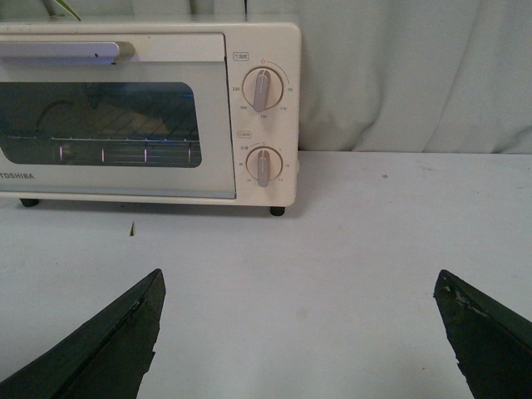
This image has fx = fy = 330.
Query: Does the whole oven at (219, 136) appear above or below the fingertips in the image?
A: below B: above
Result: B
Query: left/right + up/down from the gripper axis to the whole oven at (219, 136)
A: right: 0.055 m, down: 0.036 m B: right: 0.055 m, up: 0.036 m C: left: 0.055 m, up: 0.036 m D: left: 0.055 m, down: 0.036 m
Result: D
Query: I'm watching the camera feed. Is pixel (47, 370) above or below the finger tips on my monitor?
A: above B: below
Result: B
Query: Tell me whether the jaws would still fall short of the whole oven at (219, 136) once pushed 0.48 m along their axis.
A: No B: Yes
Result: A
